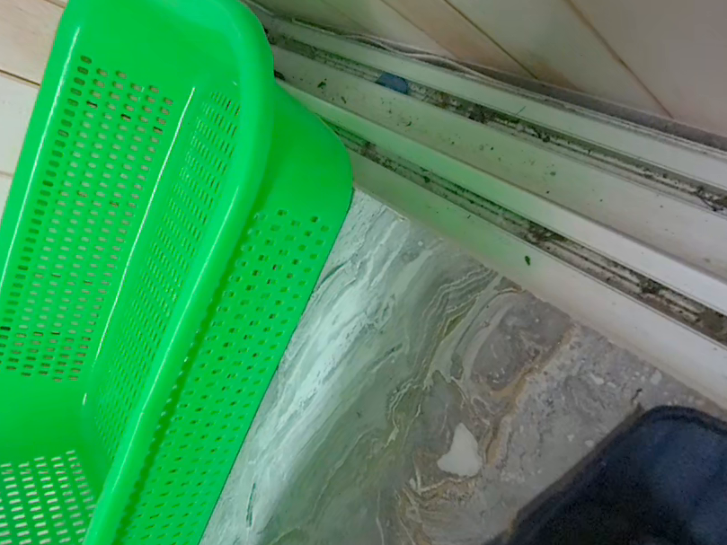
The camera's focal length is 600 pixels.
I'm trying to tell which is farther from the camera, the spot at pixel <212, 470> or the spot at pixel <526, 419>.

spot at pixel <212, 470>

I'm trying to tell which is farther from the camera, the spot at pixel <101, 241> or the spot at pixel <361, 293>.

spot at pixel <101, 241>

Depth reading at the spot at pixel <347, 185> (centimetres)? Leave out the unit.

30.4

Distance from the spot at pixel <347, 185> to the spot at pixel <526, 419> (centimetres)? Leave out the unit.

13.5

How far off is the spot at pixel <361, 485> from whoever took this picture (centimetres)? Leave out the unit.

29.1

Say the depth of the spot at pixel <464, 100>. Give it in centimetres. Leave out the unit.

32.1

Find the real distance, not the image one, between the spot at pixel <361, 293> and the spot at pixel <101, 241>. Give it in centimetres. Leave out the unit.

24.7

